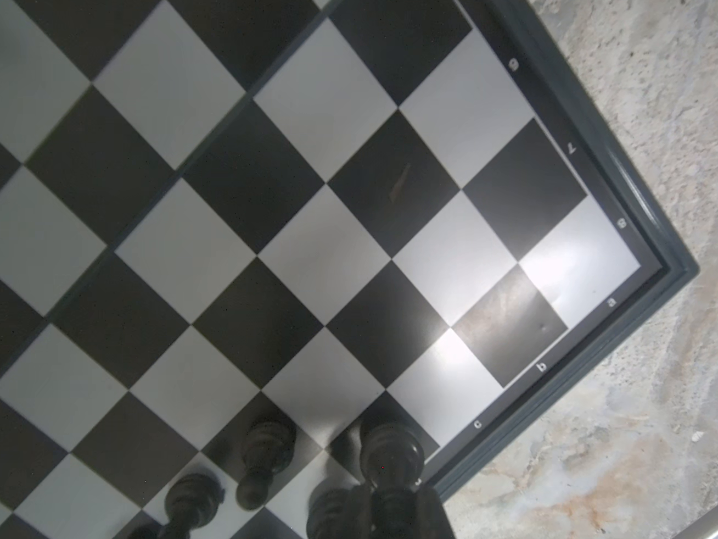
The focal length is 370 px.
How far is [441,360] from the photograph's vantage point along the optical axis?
0.11 meters

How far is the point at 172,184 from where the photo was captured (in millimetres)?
107

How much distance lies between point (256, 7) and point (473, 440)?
0.441 ft

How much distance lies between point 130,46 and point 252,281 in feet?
0.21

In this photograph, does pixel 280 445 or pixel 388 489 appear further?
pixel 280 445

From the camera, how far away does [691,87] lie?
122mm

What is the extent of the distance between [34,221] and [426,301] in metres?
0.11

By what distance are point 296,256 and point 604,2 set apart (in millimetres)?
125

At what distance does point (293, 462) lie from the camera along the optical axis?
118mm

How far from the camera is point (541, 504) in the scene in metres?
0.14

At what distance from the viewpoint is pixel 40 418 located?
116 millimetres

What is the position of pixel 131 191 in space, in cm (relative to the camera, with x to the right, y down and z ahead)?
(-6.2, -2.0, 10.7)

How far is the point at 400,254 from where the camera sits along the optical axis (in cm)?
10.9

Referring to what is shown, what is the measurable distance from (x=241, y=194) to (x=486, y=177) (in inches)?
2.75

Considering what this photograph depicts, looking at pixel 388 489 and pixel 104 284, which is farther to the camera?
pixel 104 284

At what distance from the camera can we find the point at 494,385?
0.12 meters

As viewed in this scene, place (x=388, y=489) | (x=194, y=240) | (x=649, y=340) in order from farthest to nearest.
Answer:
(x=649, y=340) > (x=194, y=240) > (x=388, y=489)

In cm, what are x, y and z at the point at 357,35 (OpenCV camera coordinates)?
(0.0, -5.7, 10.1)

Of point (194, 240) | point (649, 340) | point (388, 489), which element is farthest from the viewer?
point (649, 340)

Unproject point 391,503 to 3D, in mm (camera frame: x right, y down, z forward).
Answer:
(8, 51, 82)

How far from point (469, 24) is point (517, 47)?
0.57 inches

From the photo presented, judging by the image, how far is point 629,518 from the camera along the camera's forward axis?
146 mm

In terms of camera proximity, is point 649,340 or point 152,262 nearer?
point 152,262
